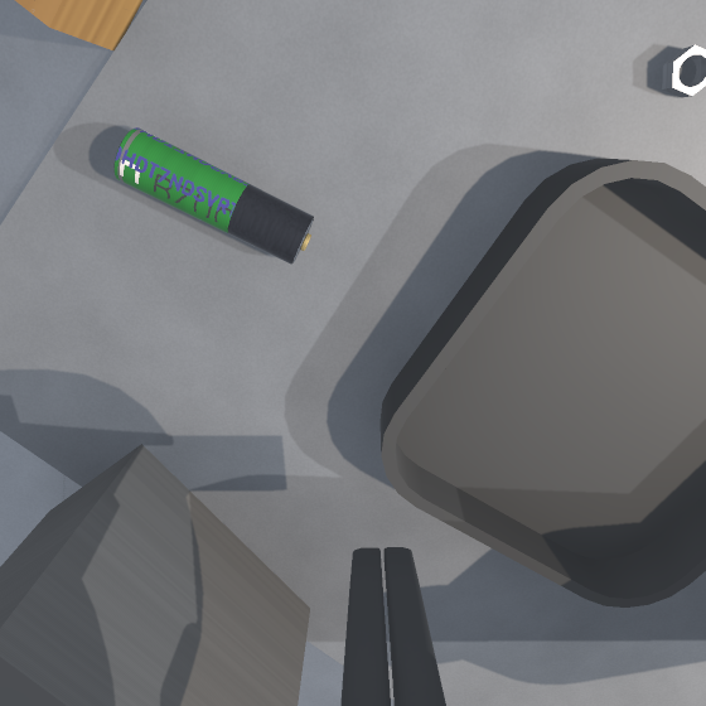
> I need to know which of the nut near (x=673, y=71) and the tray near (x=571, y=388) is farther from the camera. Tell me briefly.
The tray is further.
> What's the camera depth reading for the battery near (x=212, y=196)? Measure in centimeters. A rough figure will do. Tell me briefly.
13 cm, roughly.
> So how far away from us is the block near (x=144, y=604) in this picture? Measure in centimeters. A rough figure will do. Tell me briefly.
The depth is 14 cm.
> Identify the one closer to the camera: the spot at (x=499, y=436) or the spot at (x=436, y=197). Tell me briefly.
The spot at (x=436, y=197) sits closer.
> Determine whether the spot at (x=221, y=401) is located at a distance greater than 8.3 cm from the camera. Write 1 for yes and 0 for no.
1
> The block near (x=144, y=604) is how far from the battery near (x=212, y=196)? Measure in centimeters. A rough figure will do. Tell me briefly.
Estimated: 11 cm.
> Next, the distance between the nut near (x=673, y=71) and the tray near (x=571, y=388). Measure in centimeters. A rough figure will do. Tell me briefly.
Looks like 9 cm.
